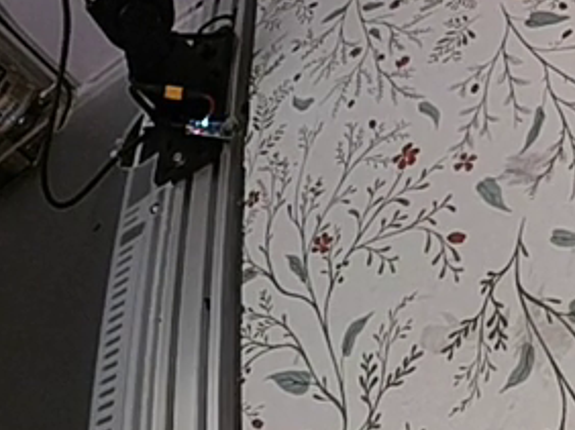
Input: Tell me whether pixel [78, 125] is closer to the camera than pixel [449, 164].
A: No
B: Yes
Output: A: No
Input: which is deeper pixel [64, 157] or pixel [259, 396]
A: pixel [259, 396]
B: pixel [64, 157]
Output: B: pixel [64, 157]
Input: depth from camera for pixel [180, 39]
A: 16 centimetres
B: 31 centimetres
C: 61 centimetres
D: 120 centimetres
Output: C: 61 centimetres
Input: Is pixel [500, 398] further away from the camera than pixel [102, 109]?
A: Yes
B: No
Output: B: No
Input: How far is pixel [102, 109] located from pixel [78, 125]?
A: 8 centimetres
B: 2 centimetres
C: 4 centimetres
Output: C: 4 centimetres
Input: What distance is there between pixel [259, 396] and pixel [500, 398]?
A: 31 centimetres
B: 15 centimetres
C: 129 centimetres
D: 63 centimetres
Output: B: 15 centimetres
